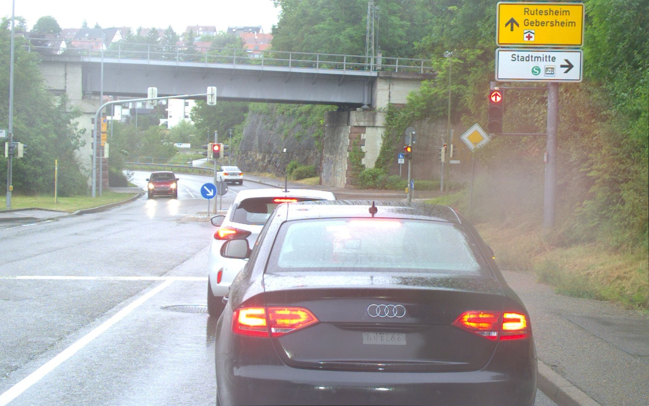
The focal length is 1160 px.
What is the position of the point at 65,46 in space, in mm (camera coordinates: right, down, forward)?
(-16806, -9903, 75647)

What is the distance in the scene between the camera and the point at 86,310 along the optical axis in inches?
532

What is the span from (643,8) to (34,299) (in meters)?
12.1

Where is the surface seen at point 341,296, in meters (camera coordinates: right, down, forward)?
(0.10, 0.48, 5.70)

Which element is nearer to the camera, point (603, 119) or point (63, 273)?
point (63, 273)

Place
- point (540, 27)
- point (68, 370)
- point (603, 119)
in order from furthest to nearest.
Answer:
point (603, 119)
point (540, 27)
point (68, 370)

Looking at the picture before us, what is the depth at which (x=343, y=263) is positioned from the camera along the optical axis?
5.79 metres

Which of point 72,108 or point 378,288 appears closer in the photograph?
point 378,288

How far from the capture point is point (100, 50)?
76246 mm

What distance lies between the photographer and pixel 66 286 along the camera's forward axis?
16.5 metres

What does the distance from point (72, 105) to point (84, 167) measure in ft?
15.9

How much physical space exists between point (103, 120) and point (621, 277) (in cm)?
6404

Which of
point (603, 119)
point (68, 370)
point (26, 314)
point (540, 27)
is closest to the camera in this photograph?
point (68, 370)

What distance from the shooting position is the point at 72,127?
66.9 metres

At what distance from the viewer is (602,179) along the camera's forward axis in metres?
21.3

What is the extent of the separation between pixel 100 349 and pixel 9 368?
1137mm

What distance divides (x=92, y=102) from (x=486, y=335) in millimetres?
72963

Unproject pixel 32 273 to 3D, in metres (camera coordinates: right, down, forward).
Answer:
(-4.72, 1.22, 18.90)

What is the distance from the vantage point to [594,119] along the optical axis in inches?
905

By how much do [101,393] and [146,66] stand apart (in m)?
71.4

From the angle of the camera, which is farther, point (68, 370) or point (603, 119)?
point (603, 119)

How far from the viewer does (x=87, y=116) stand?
76.7 m

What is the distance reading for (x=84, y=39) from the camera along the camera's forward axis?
7589cm
